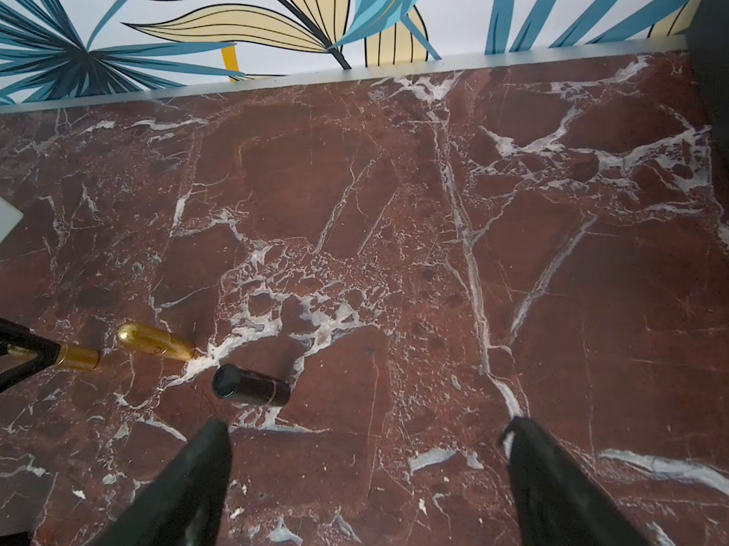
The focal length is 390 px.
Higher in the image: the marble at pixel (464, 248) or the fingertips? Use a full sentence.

In the image, the marble at pixel (464, 248) appears higher than the fingertips.

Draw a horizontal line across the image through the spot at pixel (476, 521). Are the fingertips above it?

Yes.

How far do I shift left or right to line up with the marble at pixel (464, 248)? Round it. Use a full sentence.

The lateral move that lines the hand up with the marble at pixel (464, 248) is 8 cm right.

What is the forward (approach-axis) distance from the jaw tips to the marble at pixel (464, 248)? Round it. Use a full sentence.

To be level with the marble at pixel (464, 248), the gripper must still advance 22 cm.

